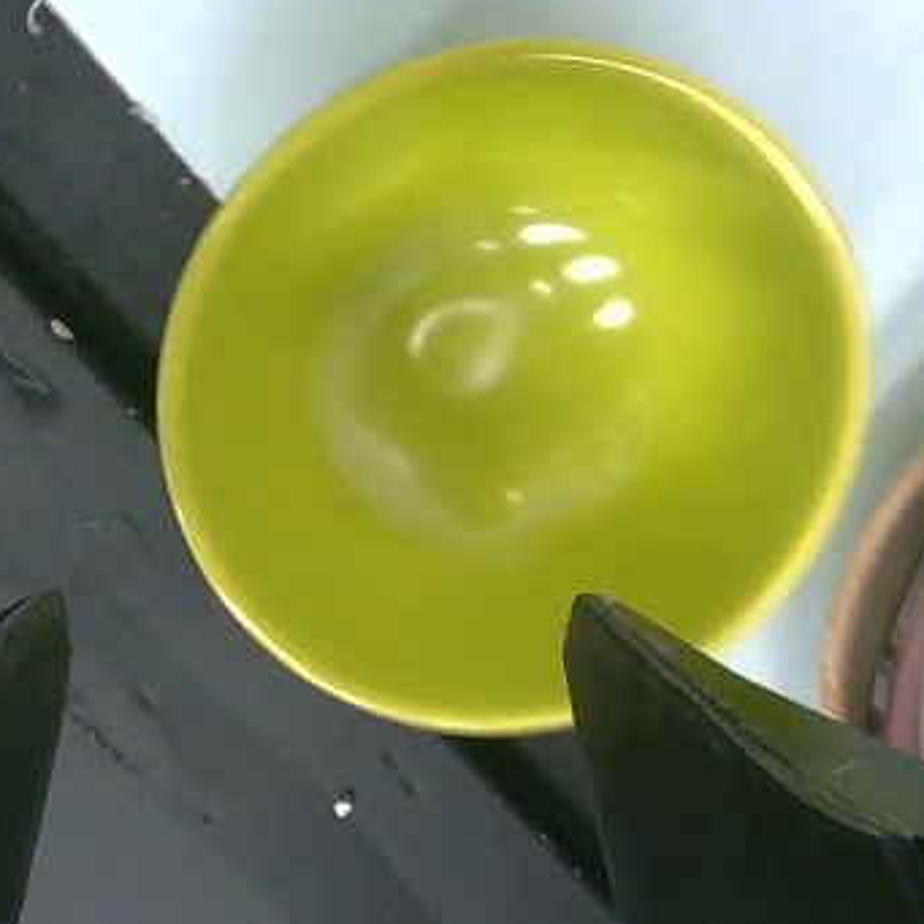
Query: By how much, and which way, is the glossy lime-green bowl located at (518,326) off to the side of the gripper in cm? Positive means right.
Result: 4.0
Query: In the direction the gripper is pointing, how far off is the glossy lime-green bowl in cm?
Result: 6.7
